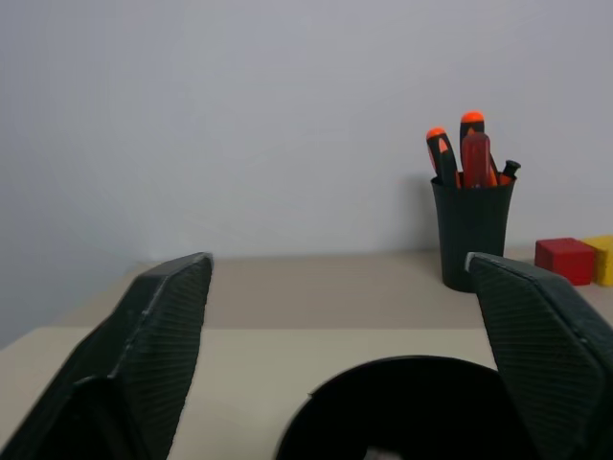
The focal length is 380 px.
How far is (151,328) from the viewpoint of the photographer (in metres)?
0.064

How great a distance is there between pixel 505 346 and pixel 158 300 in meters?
0.074

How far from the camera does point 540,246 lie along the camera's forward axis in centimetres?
41.6

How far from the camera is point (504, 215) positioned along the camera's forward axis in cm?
38.6

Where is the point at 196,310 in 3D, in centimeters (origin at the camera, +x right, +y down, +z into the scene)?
(-2.6, 1.9, 9.0)

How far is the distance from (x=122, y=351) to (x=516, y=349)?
0.075 m

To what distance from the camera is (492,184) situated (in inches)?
14.99

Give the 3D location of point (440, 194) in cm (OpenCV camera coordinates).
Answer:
(14.0, -3.9, 39.7)

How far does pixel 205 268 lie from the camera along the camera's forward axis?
3.85 inches

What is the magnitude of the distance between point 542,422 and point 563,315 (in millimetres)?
22

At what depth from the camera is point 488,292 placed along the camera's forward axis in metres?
0.091

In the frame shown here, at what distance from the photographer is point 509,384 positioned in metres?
0.083

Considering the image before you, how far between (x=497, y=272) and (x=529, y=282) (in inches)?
0.50

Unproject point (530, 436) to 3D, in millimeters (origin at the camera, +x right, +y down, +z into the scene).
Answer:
(44, 41, 74)

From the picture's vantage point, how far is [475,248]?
0.397m

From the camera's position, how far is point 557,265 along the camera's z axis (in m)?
0.397

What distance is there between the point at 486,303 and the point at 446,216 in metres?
0.326

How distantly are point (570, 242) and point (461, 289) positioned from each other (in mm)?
131
